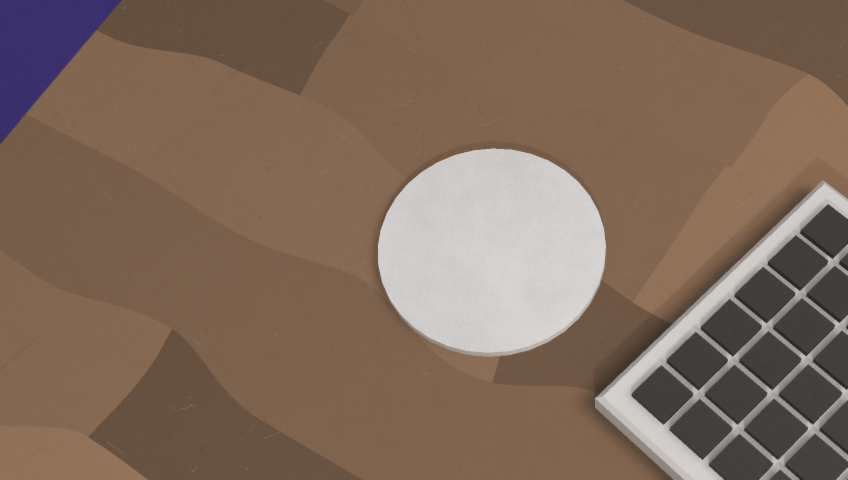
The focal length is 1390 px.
How far is point (687, 325) located from the coaster at (492, 252) (centimeters)? Just the number. Answer: 8.5
Please tell me the depth of the coaster at (492, 252) as seen from the camera. Report lengths in centimeters. Just the number. Answer: 56.3
I'd like the distance from the camera to point (779, 337). Report lengths in centimeters. Just the number. Answer: 52.3
How far would I have to move to get from point (779, 337) to point (384, 253) in a straight line (centimeters)? Just the number. Answer: 16.0
Distance of point (190, 255) from the lens (centimeters)? Just the number. Answer: 58.1
Need the closer of point (582, 107) and point (710, 438) to the camera. Answer: point (710, 438)
From this vantage point, how far off is point (384, 253) (centimeters)? Just the number. Answer: 56.8
Does point (687, 325) lie beyond 80 cm of the camera? Yes or no? Answer: no
